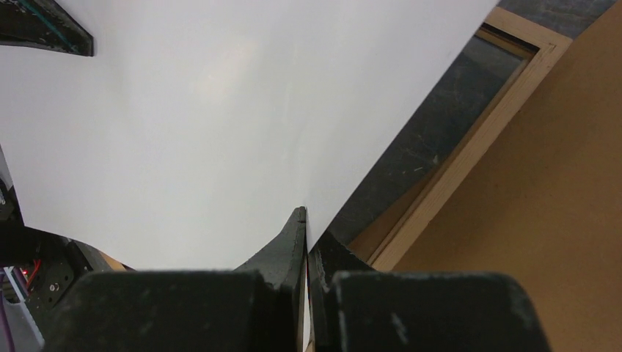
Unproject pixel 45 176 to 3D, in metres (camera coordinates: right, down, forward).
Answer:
(-0.214, -0.001, 0.254)

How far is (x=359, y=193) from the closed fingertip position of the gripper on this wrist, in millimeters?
166

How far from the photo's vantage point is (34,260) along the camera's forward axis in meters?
0.435

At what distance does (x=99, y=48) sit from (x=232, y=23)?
0.092 metres

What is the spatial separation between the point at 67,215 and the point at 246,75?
22.5 cm

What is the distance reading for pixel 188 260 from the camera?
248 mm

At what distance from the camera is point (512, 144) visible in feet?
0.869

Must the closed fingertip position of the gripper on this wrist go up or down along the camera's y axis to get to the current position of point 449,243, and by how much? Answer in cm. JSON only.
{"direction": "down", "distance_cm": 4.0}

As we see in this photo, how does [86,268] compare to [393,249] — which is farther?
[86,268]

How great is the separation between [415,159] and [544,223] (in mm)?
113

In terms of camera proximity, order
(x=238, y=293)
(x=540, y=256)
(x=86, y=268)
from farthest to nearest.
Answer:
(x=86, y=268) > (x=540, y=256) > (x=238, y=293)

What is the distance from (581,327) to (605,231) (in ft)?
0.245

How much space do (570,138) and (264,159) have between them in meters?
0.245

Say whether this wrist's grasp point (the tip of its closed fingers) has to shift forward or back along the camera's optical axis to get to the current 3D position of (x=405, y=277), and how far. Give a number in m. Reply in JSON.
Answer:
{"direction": "back", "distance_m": 0.116}

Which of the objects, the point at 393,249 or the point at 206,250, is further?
the point at 393,249

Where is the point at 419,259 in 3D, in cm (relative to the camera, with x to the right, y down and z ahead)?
(9.7, 7.3, 28.0)

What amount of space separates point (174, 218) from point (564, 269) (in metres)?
0.302

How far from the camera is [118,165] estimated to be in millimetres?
230

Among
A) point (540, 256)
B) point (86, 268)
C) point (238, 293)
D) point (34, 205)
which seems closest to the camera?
point (238, 293)

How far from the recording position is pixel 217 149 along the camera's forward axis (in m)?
0.198

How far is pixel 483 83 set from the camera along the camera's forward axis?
0.281 meters

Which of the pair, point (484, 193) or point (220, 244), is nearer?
point (220, 244)

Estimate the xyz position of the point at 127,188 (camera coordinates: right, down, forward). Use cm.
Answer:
(-13.7, 0.9, 23.8)

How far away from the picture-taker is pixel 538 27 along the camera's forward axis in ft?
0.774

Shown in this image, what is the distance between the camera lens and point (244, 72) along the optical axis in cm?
17.1

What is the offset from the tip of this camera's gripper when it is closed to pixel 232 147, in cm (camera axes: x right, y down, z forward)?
(-4.6, -3.5, 4.5)

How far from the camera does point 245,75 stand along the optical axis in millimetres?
172
